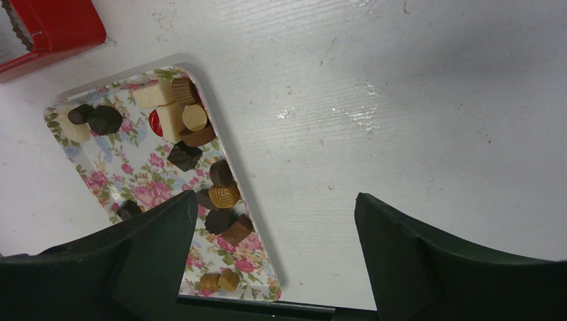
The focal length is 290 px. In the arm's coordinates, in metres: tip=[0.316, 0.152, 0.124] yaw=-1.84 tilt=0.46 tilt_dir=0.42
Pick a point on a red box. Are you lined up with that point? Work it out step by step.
Red box: pixel (61, 21)
Spot straight below the gripper: (317, 116)
Gap right in the image ≈ -0.202 m
Gap up in the image ≈ 0.071 m
Image right, in the arm's axes = (cos(yaw), sin(yaw)) = (cos(-1.84), sin(-1.84)) = (-0.266, -0.964)
Image up, in the arm's axes = (-sin(yaw), cos(yaw)) = (0.964, -0.266)
Move = gap right × image right + gap up × image up = -0.202 × (-0.266, -0.964) + 0.071 × (0.964, -0.266) = (0.122, 0.176) m
Target = tip + move = (0.316, 0.152) + (0.122, 0.176) = (0.438, 0.328) m
Length of the move = √(0.122² + 0.176²) = 0.214 m
Lined up (within 0.02 m)? 0.214 ≥ 0.02, so no
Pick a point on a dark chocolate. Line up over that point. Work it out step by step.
Dark chocolate: pixel (77, 116)
Spot straight below the gripper: (317, 116)
Gap right in the image ≈ -0.250 m
Gap up in the image ≈ -0.022 m
Image right, in the arm's axes = (cos(yaw), sin(yaw)) = (cos(-1.84), sin(-1.84)) = (-0.266, -0.964)
Image up, in the arm's axes = (-sin(yaw), cos(yaw)) = (0.964, -0.266)
Move = gap right × image right + gap up × image up = -0.250 × (-0.266, -0.964) + (-0.022) × (0.964, -0.266) = (0.045, 0.247) m
Target = tip + move = (0.316, 0.152) + (0.045, 0.247) = (0.361, 0.399) m
Length of the move = √(0.045² + 0.247²) = 0.251 m
Already lined up (within 0.02 m)? 0.251 ≥ 0.02, so no
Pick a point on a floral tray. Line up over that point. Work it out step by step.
Floral tray: pixel (123, 166)
Spot straight below the gripper: (317, 116)
Gap right in the image ≈ -0.226 m
Gap up in the image ≈ -0.088 m
Image right, in the arm's axes = (cos(yaw), sin(yaw)) = (cos(-1.84), sin(-1.84)) = (-0.266, -0.964)
Image up, in the arm's axes = (-sin(yaw), cos(yaw)) = (0.964, -0.266)
Move = gap right × image right + gap up × image up = -0.226 × (-0.266, -0.964) + (-0.088) × (0.964, -0.266) = (-0.025, 0.241) m
Target = tip + move = (0.316, 0.152) + (-0.025, 0.241) = (0.291, 0.393) m
Length of the move = √((-0.025)² + 0.241²) = 0.242 m
Already lined up (within 0.02 m)? 0.242 ≥ 0.02, so no
